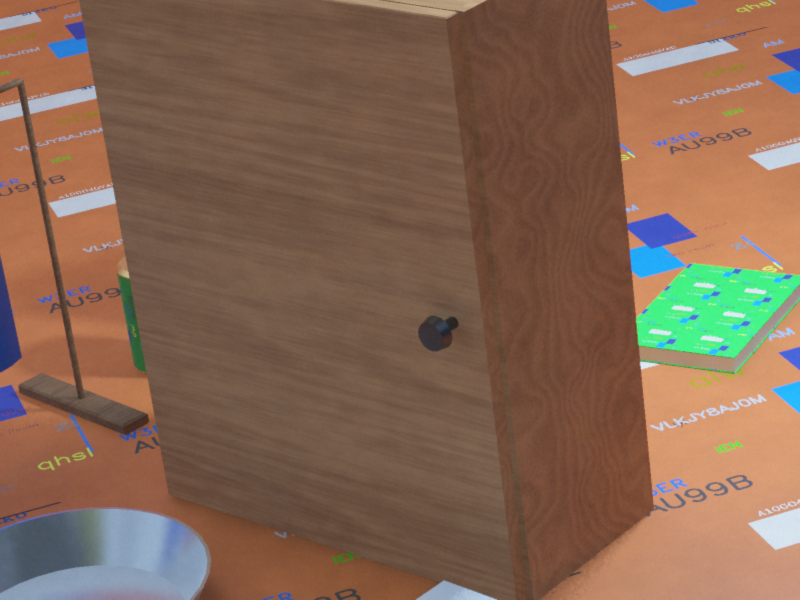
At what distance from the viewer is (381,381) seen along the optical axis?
2092 millimetres

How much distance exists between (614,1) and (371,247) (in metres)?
1.431

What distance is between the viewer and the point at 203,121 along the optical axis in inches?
82.85

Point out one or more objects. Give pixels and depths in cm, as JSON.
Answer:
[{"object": "book", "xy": [715, 317], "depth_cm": 249.0}]

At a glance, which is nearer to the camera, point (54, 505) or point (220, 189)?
point (220, 189)

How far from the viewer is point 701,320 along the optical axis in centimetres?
248.8

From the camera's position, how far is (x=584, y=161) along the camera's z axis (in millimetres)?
2044

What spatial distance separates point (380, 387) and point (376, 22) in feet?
1.034

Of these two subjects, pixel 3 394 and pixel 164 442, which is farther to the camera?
pixel 3 394

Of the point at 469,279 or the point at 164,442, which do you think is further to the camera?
the point at 164,442

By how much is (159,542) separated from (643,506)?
40.4 cm

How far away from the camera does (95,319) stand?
8.855ft

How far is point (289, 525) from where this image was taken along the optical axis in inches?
88.27

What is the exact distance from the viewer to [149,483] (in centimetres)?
236.5

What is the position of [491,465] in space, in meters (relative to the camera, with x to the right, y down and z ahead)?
(0.071, 0.128, 2.048)

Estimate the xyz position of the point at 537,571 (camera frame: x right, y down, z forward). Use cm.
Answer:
(10.9, 21.5, 209.9)

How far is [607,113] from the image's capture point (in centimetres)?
205.6

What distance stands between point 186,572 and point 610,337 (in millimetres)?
399
